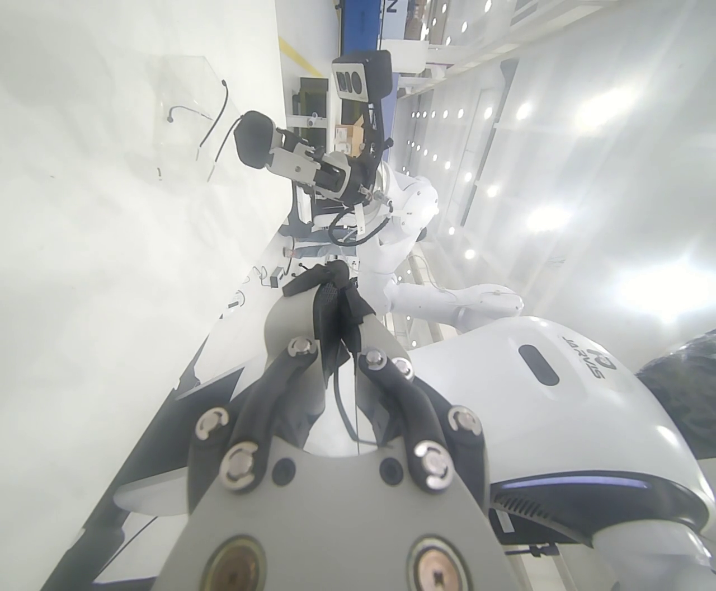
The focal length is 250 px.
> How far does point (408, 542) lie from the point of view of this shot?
roughly 0.048 meters
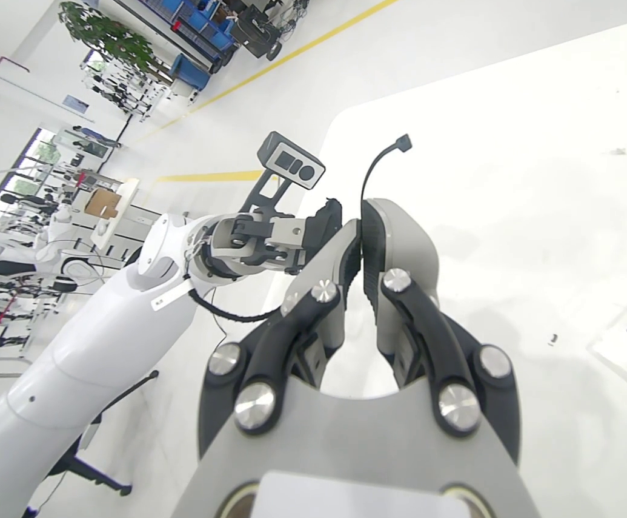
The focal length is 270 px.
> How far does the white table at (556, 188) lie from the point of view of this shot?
roughly 0.257 meters
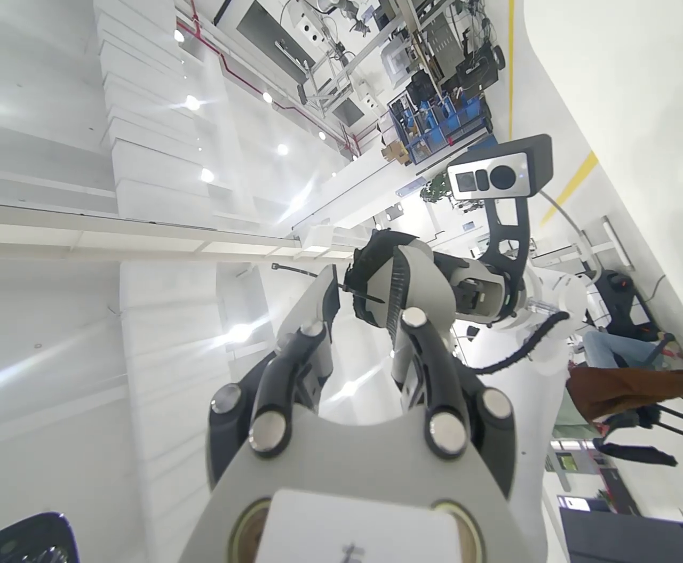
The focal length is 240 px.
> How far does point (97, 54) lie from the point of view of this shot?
roughly 3.502 meters
